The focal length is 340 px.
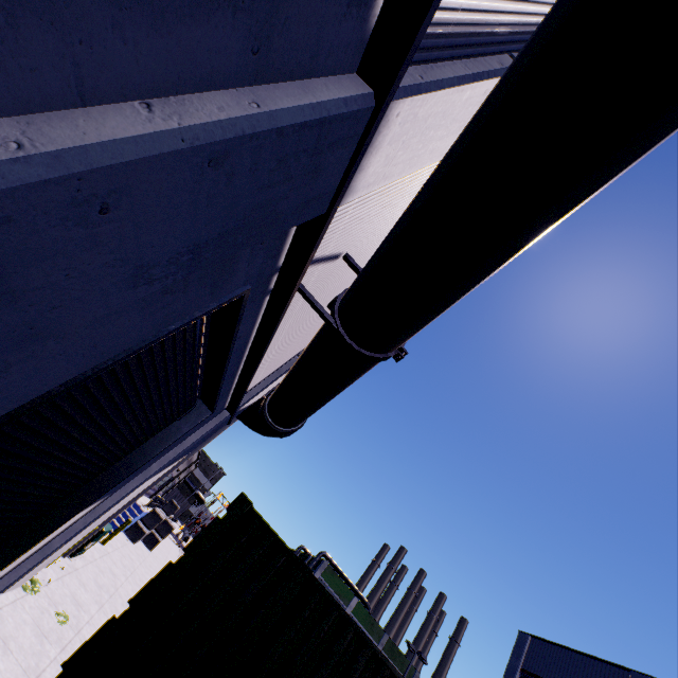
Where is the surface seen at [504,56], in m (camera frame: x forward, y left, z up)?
(3.38, -1.65, 2.81)

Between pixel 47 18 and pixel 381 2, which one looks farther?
pixel 381 2

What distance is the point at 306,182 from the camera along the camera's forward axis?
7.33 feet

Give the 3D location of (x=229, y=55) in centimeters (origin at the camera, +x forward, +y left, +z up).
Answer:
(142, 46, 119)

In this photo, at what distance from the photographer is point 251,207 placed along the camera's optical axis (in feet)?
6.59

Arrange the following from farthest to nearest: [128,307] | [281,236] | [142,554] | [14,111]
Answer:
[142,554] > [281,236] > [128,307] > [14,111]

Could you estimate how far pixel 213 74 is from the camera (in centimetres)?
144

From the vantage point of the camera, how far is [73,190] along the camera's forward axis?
1.18m

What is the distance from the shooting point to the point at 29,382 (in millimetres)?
2197

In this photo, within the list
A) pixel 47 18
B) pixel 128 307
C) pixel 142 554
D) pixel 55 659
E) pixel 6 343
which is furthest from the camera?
pixel 142 554

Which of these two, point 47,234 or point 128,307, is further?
point 128,307

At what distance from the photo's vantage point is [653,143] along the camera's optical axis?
1960mm

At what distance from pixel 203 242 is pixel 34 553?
7.88 metres

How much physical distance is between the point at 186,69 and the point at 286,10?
0.51 metres

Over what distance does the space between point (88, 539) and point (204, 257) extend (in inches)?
484

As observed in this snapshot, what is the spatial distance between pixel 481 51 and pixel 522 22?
1.94 feet

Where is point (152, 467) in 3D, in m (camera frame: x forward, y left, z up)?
(7.54, 4.16, -2.86)

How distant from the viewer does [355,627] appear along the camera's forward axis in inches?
132

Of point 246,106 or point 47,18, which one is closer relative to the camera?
point 47,18

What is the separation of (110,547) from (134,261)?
1831 cm

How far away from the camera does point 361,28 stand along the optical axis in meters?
1.81

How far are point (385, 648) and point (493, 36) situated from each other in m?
79.5

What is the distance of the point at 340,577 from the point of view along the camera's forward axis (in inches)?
2383
